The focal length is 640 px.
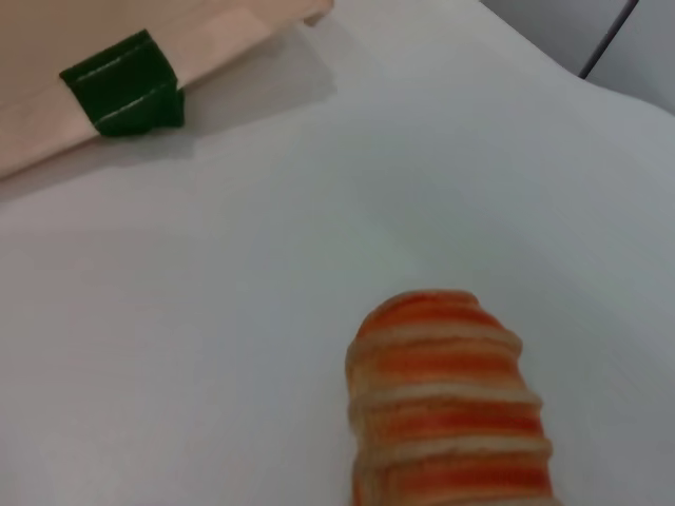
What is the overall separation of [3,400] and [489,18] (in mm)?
283

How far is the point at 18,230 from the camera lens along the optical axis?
0.773 ft

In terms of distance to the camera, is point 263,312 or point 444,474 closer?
point 444,474

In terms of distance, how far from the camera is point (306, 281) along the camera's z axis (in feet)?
0.80

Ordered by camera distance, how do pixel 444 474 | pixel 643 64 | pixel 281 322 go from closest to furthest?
pixel 444 474 → pixel 281 322 → pixel 643 64

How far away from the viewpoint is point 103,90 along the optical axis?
0.815 feet

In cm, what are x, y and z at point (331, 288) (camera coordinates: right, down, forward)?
(-0.5, 1.3, 24.3)

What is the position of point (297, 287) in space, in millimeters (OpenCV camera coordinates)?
(-18, 12, 241)

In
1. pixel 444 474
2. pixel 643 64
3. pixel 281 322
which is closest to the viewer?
pixel 444 474

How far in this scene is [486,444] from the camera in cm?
18.7

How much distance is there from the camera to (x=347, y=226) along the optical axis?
258 millimetres

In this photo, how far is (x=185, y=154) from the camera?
26.4 cm

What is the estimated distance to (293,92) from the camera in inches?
11.46

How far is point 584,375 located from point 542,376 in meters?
0.02

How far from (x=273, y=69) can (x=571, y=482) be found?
211mm

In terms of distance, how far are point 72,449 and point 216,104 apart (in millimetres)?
152

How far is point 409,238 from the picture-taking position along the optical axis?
260mm

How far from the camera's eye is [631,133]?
309mm

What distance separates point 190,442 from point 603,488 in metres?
0.14

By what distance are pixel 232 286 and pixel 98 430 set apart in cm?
6.6

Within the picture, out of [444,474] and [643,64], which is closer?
[444,474]

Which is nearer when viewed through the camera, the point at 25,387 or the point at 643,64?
the point at 25,387

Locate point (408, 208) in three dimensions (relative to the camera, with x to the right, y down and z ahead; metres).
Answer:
(0.027, -0.019, 0.267)
